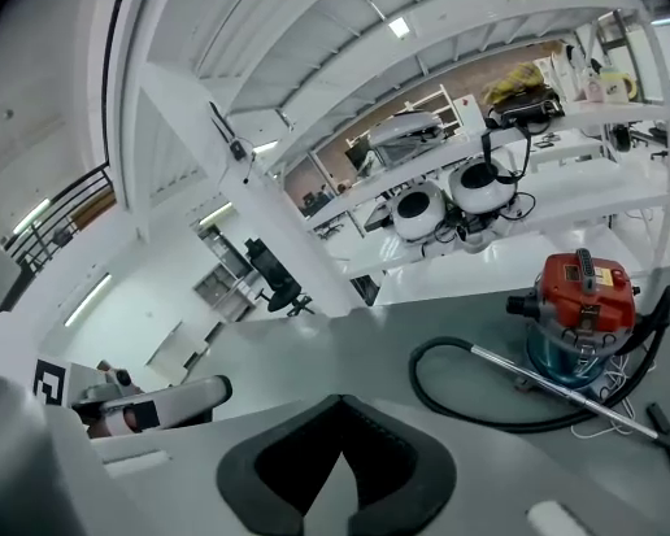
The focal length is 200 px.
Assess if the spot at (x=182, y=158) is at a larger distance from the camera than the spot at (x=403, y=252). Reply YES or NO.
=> YES
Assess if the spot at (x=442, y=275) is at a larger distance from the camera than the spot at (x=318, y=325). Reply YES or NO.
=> NO
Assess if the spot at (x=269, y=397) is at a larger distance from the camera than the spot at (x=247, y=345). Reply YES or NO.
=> NO
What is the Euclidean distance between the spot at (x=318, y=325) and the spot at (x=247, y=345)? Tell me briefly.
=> About 1.17 m.
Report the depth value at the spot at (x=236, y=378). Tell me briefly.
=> That's 1.69 m.
